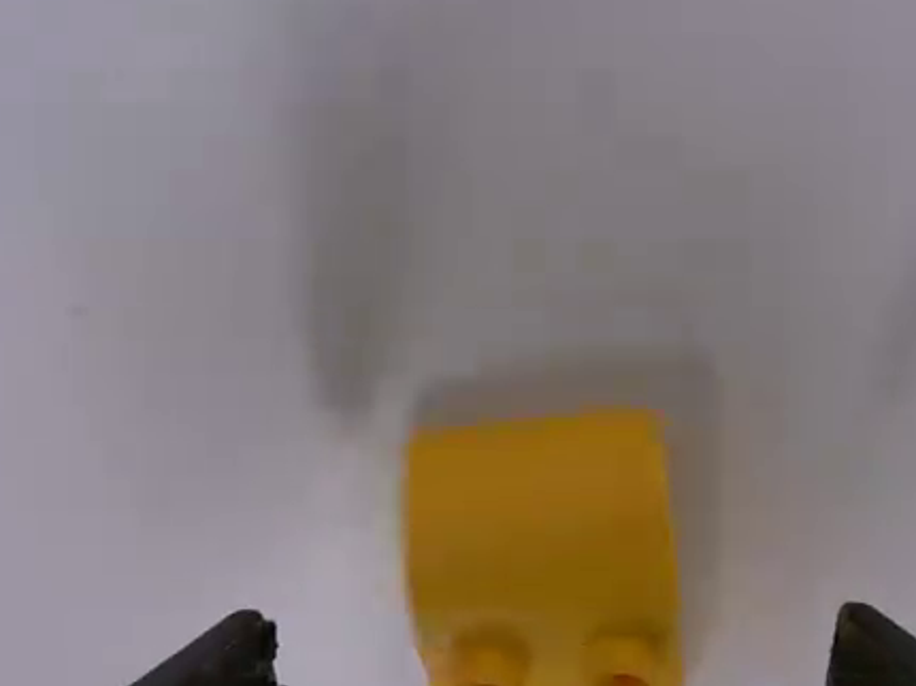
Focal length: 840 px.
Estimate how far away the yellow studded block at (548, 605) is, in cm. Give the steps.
Real span ≈ 3.0 cm
Edge pixels: (413, 619), (676, 592)
Apparent span = √((676 − 413)² + (619 − 592)²) = 264 px
Depth = focal length × real span / apparent span = 840 × 3.0 / 264 = 9.5 cm
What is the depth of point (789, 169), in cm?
9.1
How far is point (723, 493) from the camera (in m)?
0.116
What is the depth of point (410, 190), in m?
0.091
